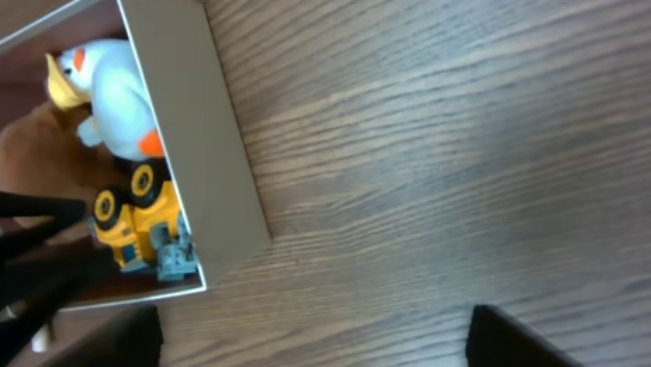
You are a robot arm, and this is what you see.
Prompt: Q: distance between pixel [134, 3] and pixel [464, 272]?
(A) 15.0 centimeters
(B) 4.5 centimeters
(C) 8.2 centimeters
(D) 27.3 centimeters
Response: (D) 27.3 centimeters

Prompt: 20 centimeters — is pixel [242, 238] closer than that to the camera?
(A) Yes
(B) No
Response: (B) No

Prompt: By what amount is pixel [378, 331] deeper than pixel [134, 3]?
(A) 29.7 centimeters
(B) 57.0 centimeters
(C) 15.5 centimeters
(D) 8.1 centimeters
Response: (D) 8.1 centimeters

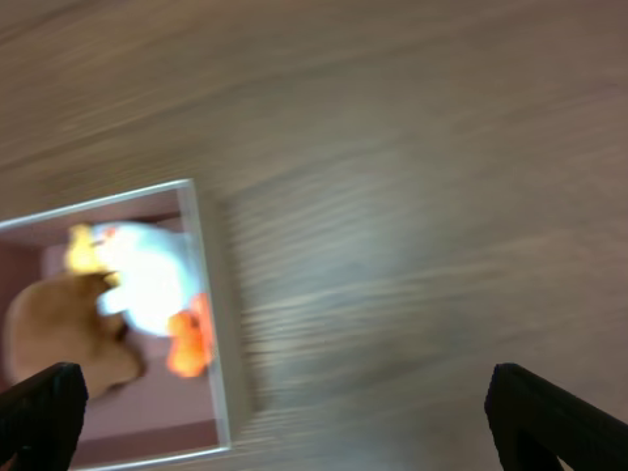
Prompt: Q: distance between pixel [380, 312] and pixel [186, 310]?
(A) 4.7 centimeters
(B) 16.4 centimeters
(C) 8.8 centimeters
Response: (B) 16.4 centimeters

Prompt: 90 centimeters — is pixel [173, 119] closer than that to the camera?
(A) Yes
(B) No
Response: (A) Yes

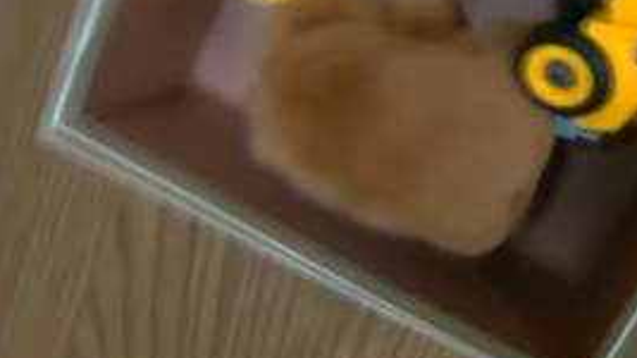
Prompt: Q: distance between pixel [60, 27] and pixel [347, 106]?
(A) 17.0 centimeters
(B) 8.2 centimeters
Response: (A) 17.0 centimeters

Prompt: 9 centimeters — is pixel [590, 13] closer than that to the camera?
(A) No
(B) Yes
Response: (A) No

